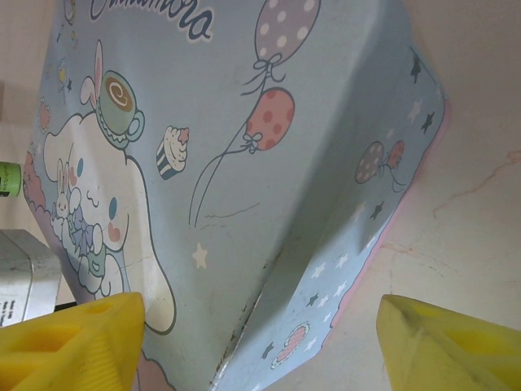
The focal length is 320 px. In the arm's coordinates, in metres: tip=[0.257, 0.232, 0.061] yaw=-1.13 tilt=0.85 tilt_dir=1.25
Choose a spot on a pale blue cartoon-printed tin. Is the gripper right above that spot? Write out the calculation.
Pale blue cartoon-printed tin: pixel (244, 162)
Spot straight below the gripper: (263, 309)
Error right in the image: about 0.014 m, ignoring height (the point only appears left of the landing spot because of the viewpoint)
Error up in the image: about 0.039 m
Image right, in the arm's axes = (cos(yaw), sin(yaw)) = (cos(-1.13), sin(-1.13)) = (0.427, -0.904)
Image up, in the arm's axes = (-sin(yaw), cos(yaw)) = (0.904, 0.427)
Move = error right * image right + error up * image up = 0.014 * (0.427, -0.904) + 0.039 * (0.904, 0.427) = (0.041, 0.004) m
Goal = tip + move = (0.257, 0.232) + (0.041, 0.004) = (0.298, 0.236) m
Distance to move = sqrt(0.041^2 + 0.004^2) = 0.041 m
Lined up (within 0.02 m)? 0.041 >= 0.02, so no
